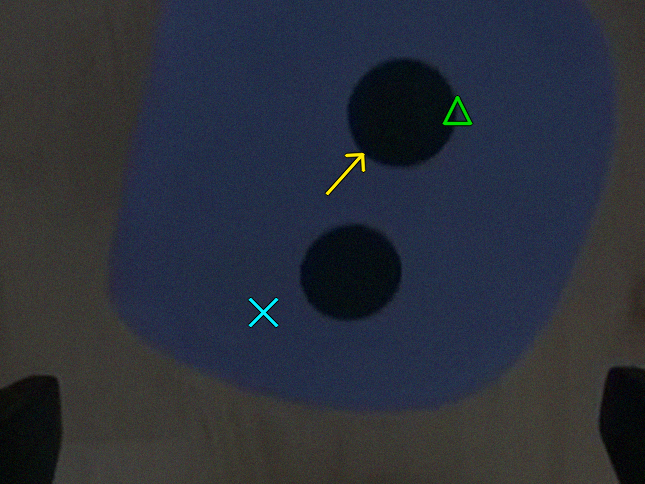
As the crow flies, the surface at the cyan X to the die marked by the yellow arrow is 3cm.
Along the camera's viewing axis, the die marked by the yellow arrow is 12cm out.
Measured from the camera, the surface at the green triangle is 12cm away.
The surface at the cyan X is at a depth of 13cm.
